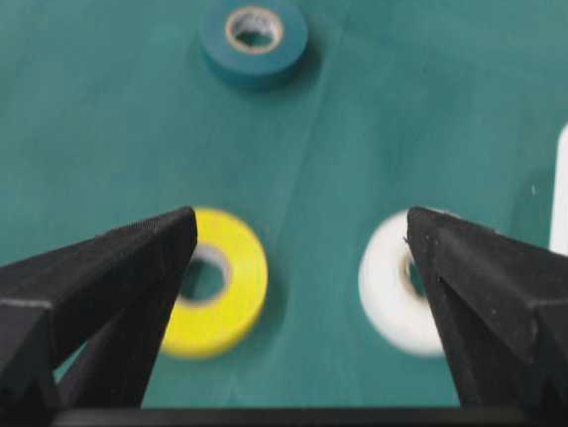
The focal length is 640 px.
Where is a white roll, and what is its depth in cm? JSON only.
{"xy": [399, 313], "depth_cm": 33.9}
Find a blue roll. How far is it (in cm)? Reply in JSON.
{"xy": [254, 34], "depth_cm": 43.5}
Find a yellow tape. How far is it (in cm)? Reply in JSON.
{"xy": [203, 328], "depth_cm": 32.4}
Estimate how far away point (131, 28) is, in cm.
43.2
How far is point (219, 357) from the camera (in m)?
0.334
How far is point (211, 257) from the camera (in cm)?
35.4
